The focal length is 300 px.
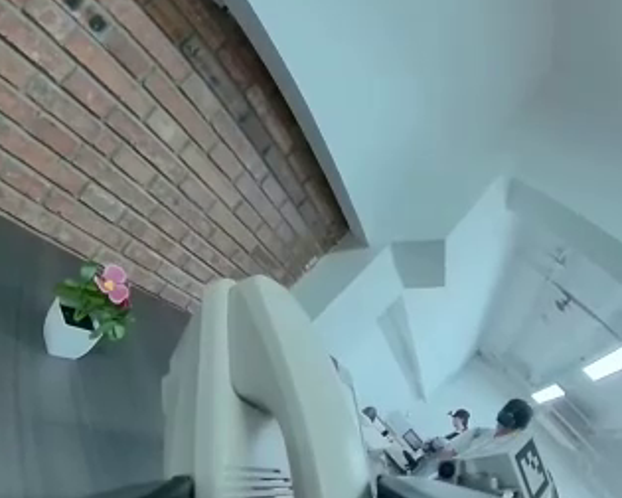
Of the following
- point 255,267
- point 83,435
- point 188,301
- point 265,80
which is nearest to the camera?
point 83,435

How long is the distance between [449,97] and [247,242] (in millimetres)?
893

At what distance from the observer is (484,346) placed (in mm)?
4759

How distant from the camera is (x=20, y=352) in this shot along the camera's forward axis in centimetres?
27.5

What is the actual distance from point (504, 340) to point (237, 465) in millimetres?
5295

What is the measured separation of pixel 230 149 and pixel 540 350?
15.208 ft

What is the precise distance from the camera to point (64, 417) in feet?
0.83

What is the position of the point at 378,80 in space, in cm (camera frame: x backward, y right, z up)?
(-83.5, 19.0, 48.1)

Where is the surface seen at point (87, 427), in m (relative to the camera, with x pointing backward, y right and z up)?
(-0.272, -0.288, -0.214)

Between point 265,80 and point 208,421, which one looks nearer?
point 208,421

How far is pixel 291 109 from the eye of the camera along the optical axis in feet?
2.69

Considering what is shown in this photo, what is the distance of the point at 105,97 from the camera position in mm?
565

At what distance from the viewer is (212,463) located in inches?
2.79

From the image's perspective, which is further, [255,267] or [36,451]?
[255,267]

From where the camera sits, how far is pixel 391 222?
1228 mm

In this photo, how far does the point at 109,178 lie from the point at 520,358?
5.52m

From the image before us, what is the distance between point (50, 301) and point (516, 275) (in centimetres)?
385.3

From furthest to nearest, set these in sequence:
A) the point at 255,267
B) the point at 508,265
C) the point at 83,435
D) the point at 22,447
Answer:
the point at 508,265 > the point at 255,267 > the point at 83,435 > the point at 22,447

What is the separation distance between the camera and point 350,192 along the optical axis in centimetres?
99.6

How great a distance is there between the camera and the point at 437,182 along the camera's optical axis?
1.24m

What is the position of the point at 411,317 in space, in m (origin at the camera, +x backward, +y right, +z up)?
(-1.866, 0.658, -0.418)

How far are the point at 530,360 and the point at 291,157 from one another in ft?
16.16
